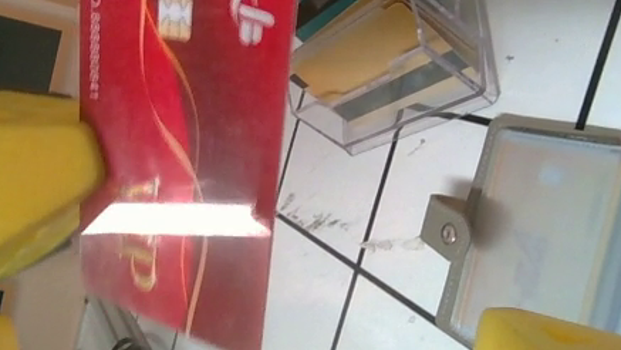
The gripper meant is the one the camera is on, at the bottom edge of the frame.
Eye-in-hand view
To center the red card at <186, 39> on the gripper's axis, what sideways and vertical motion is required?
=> left by 0.012 meters, up by 0.038 meters
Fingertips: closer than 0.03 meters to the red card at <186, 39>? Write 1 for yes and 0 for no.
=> 0
